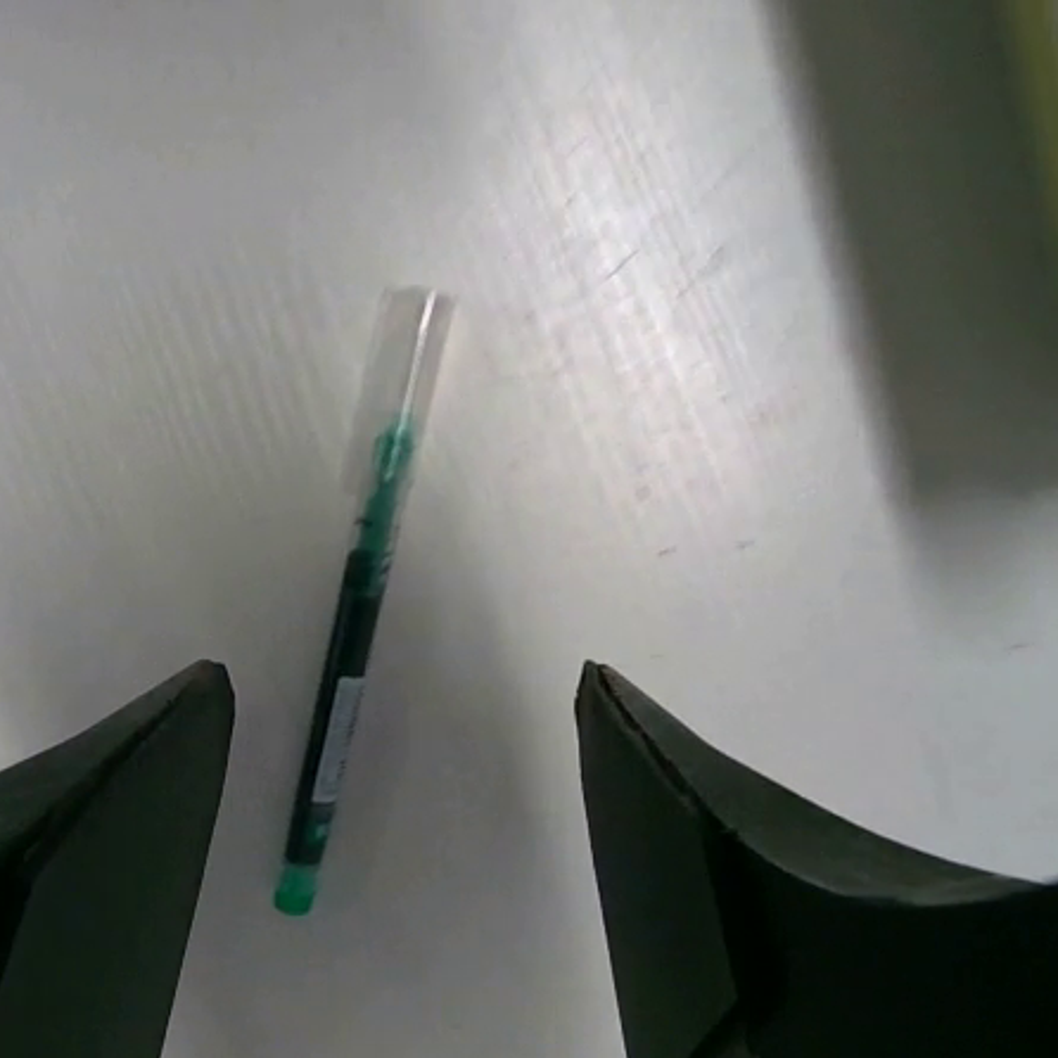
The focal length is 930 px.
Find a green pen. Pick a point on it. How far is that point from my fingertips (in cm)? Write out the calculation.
Where the fingertips would meet: at (402, 687), depth ≈ 14.9 cm
Green pen: at (418, 314), depth ≈ 19.9 cm
Forward = object depth - fingertip depth = 19.9 - 14.9 = 5.0 cm
Right of the fingertips ≈ 0.1 cm
Down from the fingertips ≈ -7.4 cm
Total distance = √(forward² + right² + down²) = √(5.0² + 0.1² + (-7.4)²) = 8.9 cm
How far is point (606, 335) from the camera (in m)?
0.198
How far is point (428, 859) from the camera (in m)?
0.218
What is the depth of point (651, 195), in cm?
19.4
